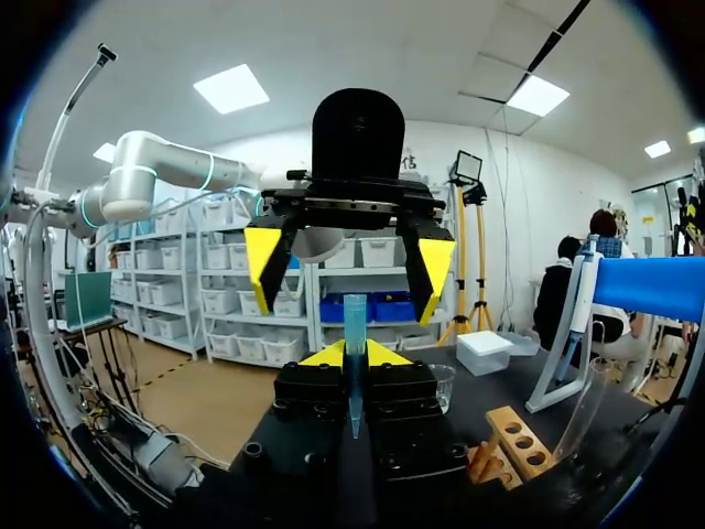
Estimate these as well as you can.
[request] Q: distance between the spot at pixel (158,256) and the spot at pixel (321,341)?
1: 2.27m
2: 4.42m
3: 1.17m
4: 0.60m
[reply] 1
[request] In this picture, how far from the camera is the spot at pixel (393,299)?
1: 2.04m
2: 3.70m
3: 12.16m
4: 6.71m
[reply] 1
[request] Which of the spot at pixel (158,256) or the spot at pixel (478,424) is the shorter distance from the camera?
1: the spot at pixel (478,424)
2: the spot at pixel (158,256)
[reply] 1
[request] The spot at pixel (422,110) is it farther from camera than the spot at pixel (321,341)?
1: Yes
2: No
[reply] 1
